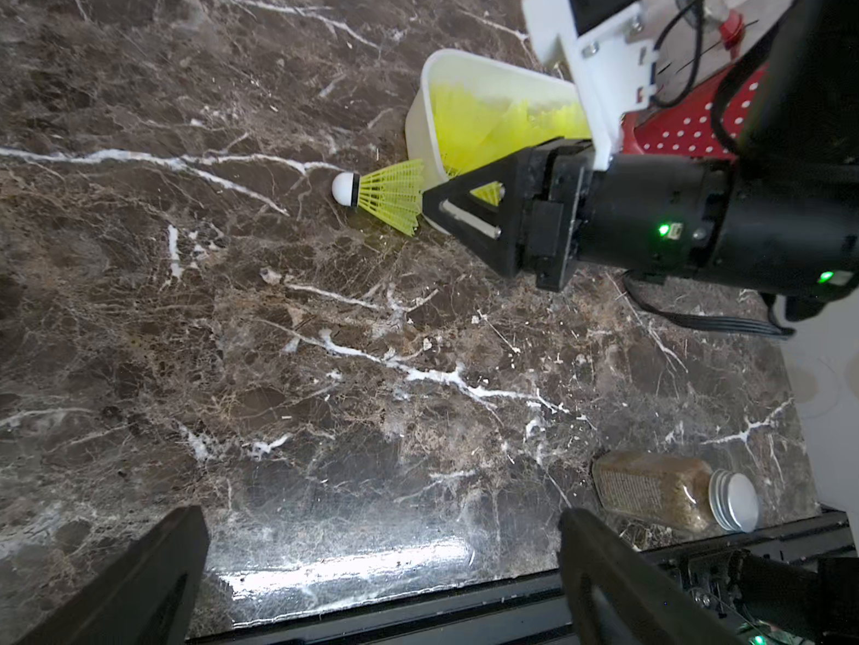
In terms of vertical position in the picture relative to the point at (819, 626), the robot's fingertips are further up.
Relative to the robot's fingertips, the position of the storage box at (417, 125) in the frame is higher.
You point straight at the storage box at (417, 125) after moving 3.5 cm to the right and 8.2 cm up.
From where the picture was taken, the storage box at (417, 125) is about 34.4 cm away.
